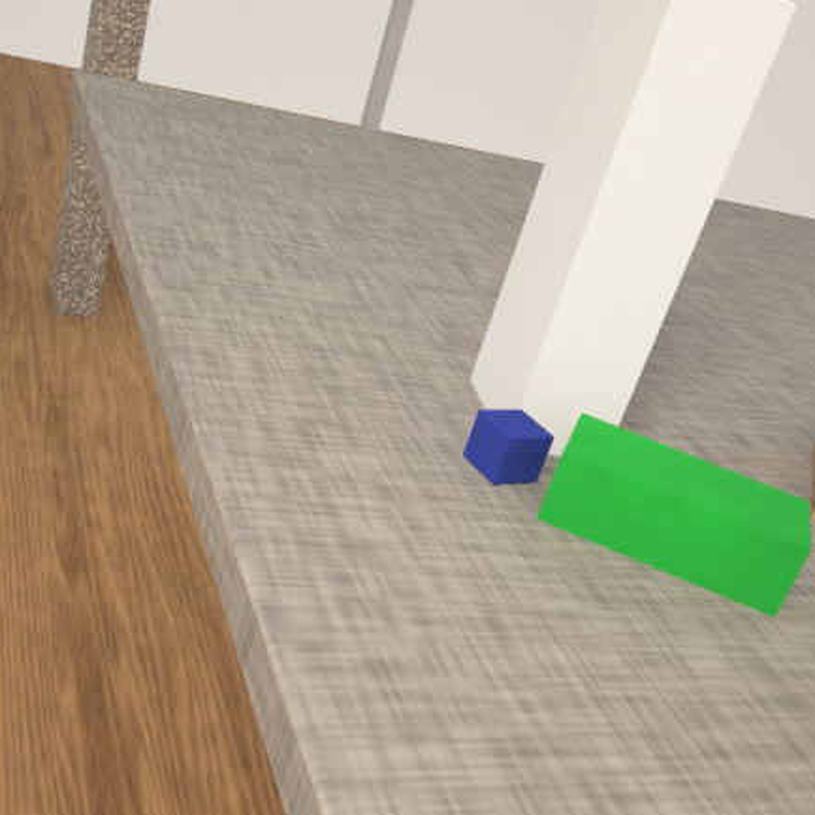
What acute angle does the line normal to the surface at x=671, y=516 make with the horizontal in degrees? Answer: 0°.
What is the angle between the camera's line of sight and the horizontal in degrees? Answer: 24°.
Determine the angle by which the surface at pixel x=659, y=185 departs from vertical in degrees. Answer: 0°.
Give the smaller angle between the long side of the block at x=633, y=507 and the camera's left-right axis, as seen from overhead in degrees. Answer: 18°.
